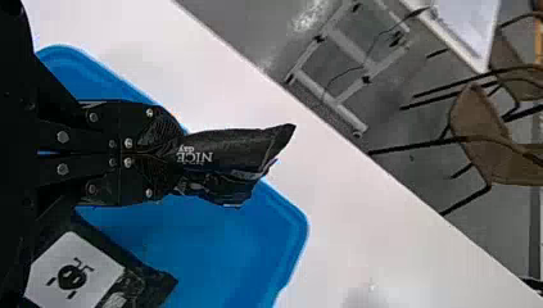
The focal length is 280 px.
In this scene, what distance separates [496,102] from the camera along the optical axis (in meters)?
2.309

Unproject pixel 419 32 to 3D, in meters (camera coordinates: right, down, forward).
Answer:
(1.167, -0.962, 2.175)

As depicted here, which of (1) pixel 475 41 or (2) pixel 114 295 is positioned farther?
(1) pixel 475 41

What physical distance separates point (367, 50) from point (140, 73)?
1739 millimetres

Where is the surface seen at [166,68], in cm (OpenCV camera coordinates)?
(-14.6, -11.9, 38.4)

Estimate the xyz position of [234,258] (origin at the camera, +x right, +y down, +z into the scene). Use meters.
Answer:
(-0.045, 0.128, 0.339)

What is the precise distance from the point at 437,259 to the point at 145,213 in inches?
18.81

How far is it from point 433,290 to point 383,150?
1084 mm

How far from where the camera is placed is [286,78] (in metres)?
1.441

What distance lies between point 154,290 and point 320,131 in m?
0.323

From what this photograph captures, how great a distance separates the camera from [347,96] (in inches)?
53.45

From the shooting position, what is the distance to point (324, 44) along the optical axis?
1688mm

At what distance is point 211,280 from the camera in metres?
0.321

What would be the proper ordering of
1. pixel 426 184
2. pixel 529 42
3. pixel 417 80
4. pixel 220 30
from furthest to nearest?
pixel 529 42, pixel 417 80, pixel 426 184, pixel 220 30

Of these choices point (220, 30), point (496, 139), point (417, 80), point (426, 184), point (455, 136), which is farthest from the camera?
point (417, 80)

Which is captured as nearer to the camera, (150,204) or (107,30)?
(150,204)

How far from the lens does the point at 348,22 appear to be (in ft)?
5.913

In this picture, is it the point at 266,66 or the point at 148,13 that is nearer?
the point at 148,13

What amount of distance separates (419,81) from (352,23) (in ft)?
2.100

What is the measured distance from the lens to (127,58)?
0.366 metres

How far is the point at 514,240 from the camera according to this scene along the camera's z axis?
1848 millimetres

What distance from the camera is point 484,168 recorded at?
1.233 m

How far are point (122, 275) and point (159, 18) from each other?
0.346 m
